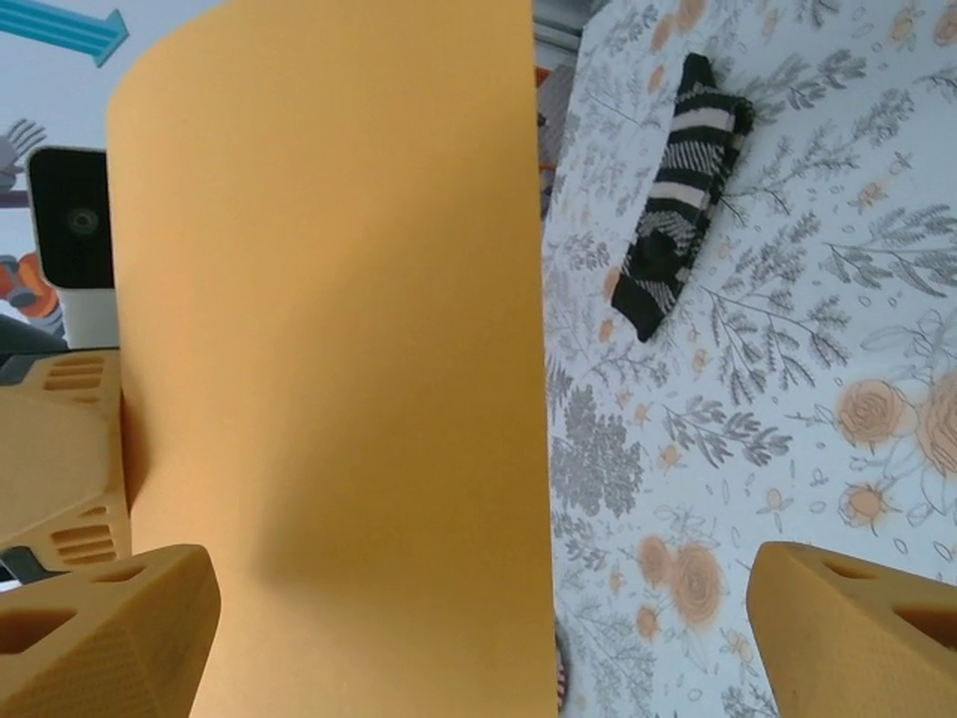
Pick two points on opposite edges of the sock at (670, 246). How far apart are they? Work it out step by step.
Real span: about 16.3 cm
Opposite edges: (642, 339), (718, 92)
Apparent span = sqrt((718 - 642)^2 + (339 - 92)^2) = 258 px
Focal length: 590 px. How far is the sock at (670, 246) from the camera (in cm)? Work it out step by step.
Distance = focal length * real span / apparent span = 590 * 16.3 / 258 = 37.3 cm
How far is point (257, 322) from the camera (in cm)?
8.5
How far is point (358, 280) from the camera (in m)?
0.083
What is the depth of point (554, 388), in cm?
57.0
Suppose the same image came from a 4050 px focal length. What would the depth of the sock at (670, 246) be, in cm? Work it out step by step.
Distance = focal length * real span / apparent span = 4050 * 16.3 / 258 = 255.9 cm
